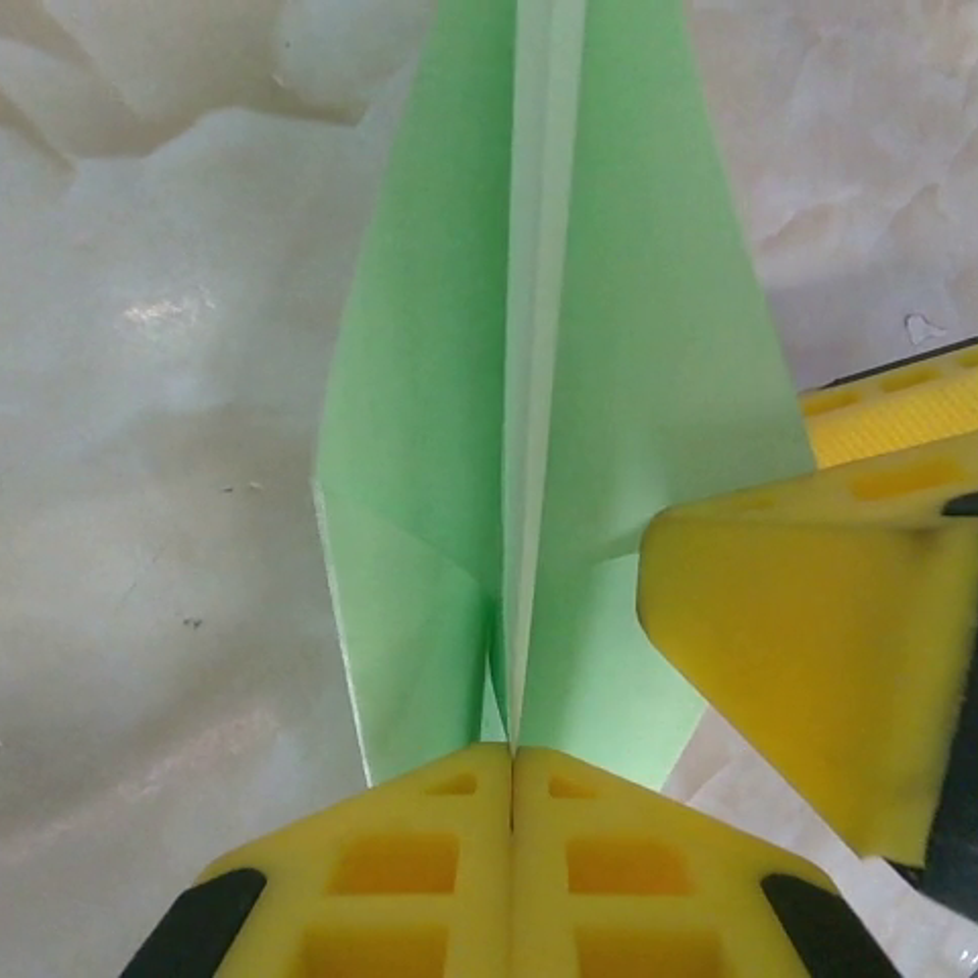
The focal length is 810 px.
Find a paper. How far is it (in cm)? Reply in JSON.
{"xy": [557, 367], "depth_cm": 8.9}
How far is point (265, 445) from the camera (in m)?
0.10
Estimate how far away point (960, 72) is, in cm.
17.1
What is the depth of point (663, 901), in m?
0.06
